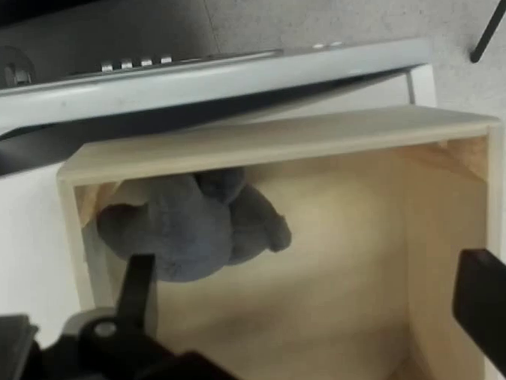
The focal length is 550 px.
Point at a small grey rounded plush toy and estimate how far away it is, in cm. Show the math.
Position in the image: (208, 223)
Edge pixels: (113, 250), (265, 197)
Size in the image = √((265 - 113)² + (250 - 197)²) = 161 px
Real size ≈ 5.6 cm
Distance from the camera = focal length · real size / size in the image = 550 · 5.6 / 161 = 19.1 cm
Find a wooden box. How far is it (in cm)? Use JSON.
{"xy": [325, 317], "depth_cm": 23.7}
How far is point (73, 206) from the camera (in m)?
0.163
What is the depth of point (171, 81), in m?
0.165
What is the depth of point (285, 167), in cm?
21.9
